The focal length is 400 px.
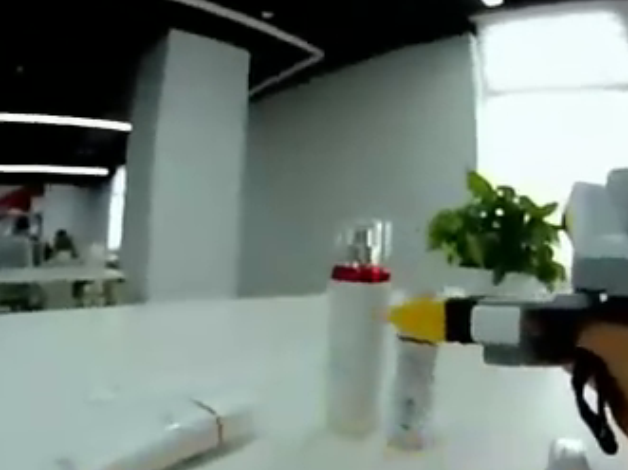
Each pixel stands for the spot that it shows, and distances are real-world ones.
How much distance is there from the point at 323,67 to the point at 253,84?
0.790 meters

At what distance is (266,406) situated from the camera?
1.102ft

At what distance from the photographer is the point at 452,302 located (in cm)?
22.6

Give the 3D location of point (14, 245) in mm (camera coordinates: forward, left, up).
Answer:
(2498, 2312, 33)

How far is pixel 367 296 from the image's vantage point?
288 millimetres

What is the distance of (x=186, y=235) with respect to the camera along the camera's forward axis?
2.688 m

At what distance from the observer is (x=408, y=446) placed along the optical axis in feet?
0.839

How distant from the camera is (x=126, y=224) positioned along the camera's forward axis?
2.790 meters

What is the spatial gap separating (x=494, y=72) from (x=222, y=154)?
2005 millimetres

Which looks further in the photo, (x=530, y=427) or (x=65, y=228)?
(x=65, y=228)

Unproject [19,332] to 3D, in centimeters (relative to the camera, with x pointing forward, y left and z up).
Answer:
(53.3, 49.9, -14.2)

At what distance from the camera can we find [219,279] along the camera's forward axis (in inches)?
112.00

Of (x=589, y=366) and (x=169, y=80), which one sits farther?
(x=169, y=80)

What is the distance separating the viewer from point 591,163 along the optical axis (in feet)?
6.268

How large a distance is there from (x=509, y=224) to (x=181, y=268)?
2.254 m

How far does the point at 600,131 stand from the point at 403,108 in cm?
140.9

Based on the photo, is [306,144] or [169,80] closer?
[169,80]
